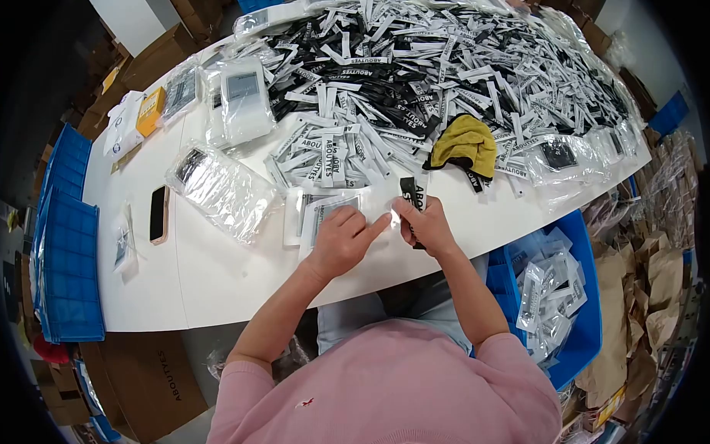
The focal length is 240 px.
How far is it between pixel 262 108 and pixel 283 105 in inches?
2.53

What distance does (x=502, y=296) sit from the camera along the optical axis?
22.71 inches

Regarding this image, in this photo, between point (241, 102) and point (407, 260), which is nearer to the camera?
point (407, 260)

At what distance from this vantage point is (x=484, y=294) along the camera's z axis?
312 millimetres

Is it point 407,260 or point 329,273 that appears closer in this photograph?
point 329,273

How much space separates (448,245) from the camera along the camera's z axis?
1.062ft

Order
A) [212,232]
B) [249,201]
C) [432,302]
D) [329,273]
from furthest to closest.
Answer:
[432,302]
[212,232]
[249,201]
[329,273]

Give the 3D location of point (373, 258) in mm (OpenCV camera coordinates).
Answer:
(36, 71, 451)

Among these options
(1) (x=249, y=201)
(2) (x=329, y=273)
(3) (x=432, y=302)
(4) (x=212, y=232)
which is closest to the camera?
(2) (x=329, y=273)

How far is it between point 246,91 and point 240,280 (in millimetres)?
472

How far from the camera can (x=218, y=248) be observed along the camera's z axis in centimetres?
47.1

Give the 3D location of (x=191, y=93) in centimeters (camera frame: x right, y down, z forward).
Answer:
(-59.2, -46.8, 60.2)

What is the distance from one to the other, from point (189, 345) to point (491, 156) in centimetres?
193.6

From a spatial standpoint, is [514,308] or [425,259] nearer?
[425,259]

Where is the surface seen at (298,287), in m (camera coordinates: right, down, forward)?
(-0.082, 0.095, 0.325)

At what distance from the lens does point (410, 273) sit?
440 millimetres

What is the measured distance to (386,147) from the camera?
1.634 feet

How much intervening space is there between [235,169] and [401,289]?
0.50 meters

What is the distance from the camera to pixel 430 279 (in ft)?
2.00

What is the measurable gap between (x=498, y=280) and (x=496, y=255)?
0.308 feet

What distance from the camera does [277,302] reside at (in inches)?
12.48

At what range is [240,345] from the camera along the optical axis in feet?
0.93

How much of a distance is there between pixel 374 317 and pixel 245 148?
54.8 centimetres
